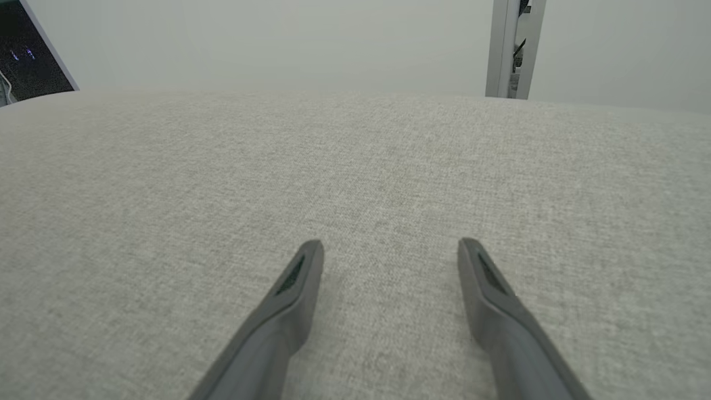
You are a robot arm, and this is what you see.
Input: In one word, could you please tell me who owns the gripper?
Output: Unknown
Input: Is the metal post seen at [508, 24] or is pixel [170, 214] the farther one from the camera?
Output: the metal post seen at [508, 24]
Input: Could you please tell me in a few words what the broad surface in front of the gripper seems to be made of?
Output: Light grey woven fabric
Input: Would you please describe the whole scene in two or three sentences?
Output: Two grey gripper fingers reach in from the bottom of the view over a wide, empty, light grey surface with a fine texture. Behind it is a plain pale wall with an upright metallic post towards the right. A dark object with small bluish lights is partly visible in the upper left corner.
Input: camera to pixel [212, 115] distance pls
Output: about 0.256 meters
